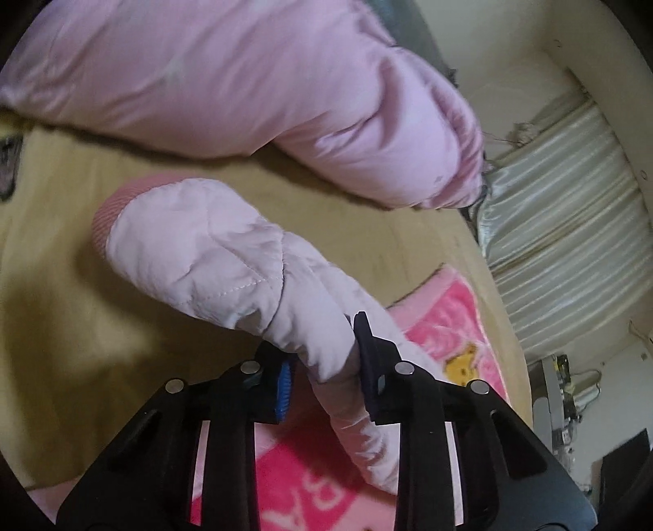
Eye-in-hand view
Query: Between the point at (462,281) and the jacket sleeve at (229,261), what's the distance, in mm? Leave out the unit.
Result: 624
Query: What is the direct line distance between the point at (356,57) and the point at (298,225), in mm? Leave out the unit.
Result: 211
Query: Distance of the point at (520,154) relative to the point at (162,254), in mm? Leave out the unit.
Result: 2858
Query: For this photo, is the jacket sleeve at (229,261) or the point at (532,227) closer to the camera?
Result: jacket sleeve at (229,261)
